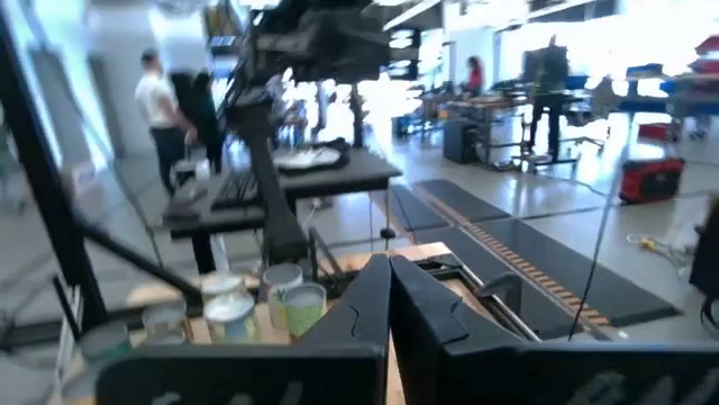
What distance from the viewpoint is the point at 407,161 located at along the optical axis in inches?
206.27

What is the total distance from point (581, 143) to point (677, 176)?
1.311m

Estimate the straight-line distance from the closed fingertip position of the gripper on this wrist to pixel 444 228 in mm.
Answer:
3046

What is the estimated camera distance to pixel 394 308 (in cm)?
9.3

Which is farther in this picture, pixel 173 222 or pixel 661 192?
pixel 661 192

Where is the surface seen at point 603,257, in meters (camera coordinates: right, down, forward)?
(1.698, 0.353, 2.479)

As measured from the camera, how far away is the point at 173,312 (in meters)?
0.570

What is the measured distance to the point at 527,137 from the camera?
4.543 m

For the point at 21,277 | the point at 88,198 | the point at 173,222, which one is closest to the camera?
the point at 173,222

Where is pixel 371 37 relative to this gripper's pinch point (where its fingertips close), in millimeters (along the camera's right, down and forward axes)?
(3, -166, 210)

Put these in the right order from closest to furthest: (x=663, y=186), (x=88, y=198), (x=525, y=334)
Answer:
(x=525, y=334) < (x=663, y=186) < (x=88, y=198)

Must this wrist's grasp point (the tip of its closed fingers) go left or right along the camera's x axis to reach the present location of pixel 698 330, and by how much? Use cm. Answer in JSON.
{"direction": "right", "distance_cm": 164.5}

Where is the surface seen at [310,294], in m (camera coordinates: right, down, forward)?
(-0.068, 0.133, 0.548)

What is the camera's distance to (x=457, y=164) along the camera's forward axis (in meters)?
5.112

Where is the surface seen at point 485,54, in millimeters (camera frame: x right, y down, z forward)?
(1747, -2029, 4885)

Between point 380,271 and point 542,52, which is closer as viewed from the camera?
point 380,271

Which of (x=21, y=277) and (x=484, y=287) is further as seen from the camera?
(x=21, y=277)

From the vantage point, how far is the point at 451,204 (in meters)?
3.645

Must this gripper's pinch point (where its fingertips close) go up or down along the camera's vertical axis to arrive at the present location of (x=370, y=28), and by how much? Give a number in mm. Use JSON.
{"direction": "up", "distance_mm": 183}

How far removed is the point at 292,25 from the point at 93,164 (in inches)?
217.25

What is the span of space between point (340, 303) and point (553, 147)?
5.111 metres

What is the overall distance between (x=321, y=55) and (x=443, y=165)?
4.935 metres

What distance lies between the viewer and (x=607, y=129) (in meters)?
4.442

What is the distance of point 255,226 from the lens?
1.062 m

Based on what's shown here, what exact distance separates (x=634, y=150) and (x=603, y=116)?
53.2cm

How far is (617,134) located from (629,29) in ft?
3.889

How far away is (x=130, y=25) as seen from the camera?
4.377 meters
